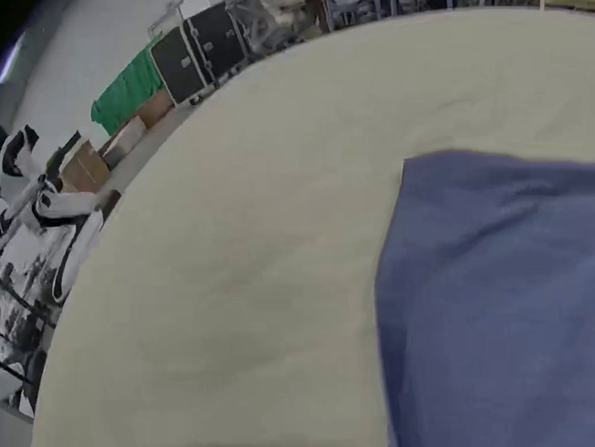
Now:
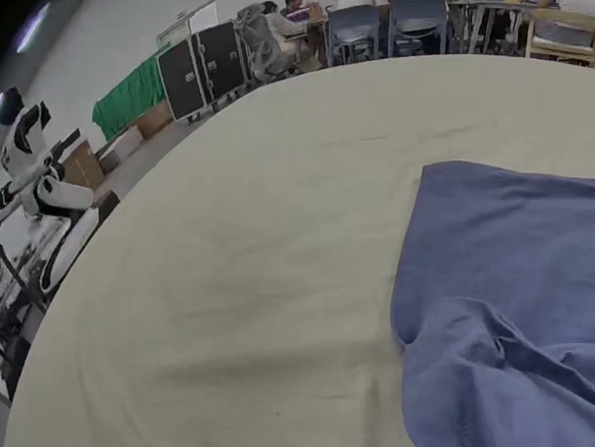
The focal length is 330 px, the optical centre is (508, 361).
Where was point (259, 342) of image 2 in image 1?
[226, 420]
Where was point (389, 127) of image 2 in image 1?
[374, 109]
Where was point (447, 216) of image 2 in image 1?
[435, 233]
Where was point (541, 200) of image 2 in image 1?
[559, 199]
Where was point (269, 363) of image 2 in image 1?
out of view
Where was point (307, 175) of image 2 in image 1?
[278, 181]
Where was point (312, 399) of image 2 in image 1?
out of view
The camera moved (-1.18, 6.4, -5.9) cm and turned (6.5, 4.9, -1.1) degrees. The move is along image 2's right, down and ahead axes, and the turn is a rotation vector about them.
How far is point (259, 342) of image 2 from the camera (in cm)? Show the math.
Same point in image 1: (226, 420)
Lens distortion: too large to triangulate
Estimated depth ~ 19.5 cm
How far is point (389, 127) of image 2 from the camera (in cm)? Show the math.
Same point in image 1: (374, 109)
Lens distortion: too large to triangulate
Estimated depth ~ 38.2 cm
